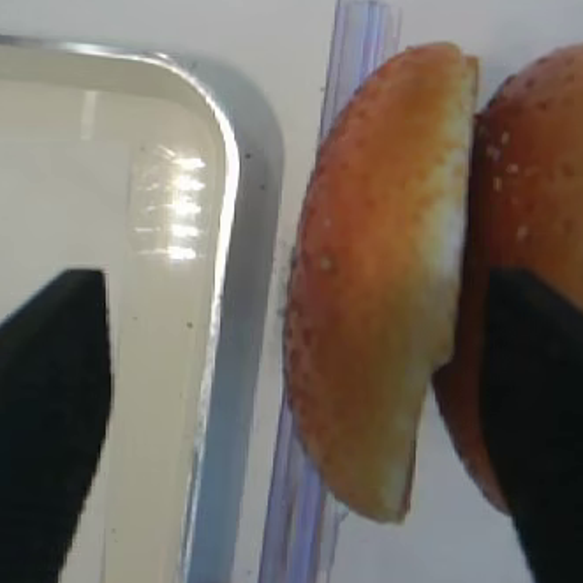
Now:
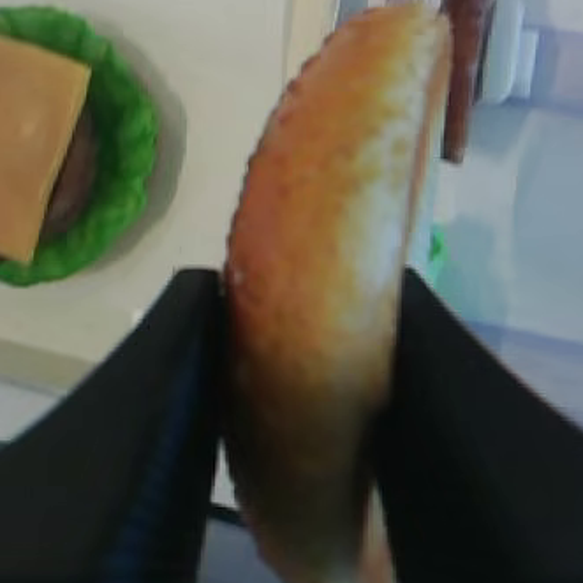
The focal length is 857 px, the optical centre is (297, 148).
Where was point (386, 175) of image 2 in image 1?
moved
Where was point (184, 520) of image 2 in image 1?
on the gripper
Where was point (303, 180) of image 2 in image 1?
moved
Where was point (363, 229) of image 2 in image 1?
moved
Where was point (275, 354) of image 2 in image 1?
moved
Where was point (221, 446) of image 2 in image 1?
on the gripper
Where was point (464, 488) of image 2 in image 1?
on the gripper
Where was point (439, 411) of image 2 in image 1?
on the gripper
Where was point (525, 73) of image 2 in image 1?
out of view
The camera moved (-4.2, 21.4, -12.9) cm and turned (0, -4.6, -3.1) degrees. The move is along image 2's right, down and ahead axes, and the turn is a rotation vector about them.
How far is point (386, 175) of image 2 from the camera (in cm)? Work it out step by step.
Same point in image 1: it moved, so can't triangulate
Depth ~ 10.1 cm
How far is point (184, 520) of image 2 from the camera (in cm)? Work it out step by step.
Same point in image 1: it moves with the camera, so can't triangulate
Depth ~ 8.9 cm
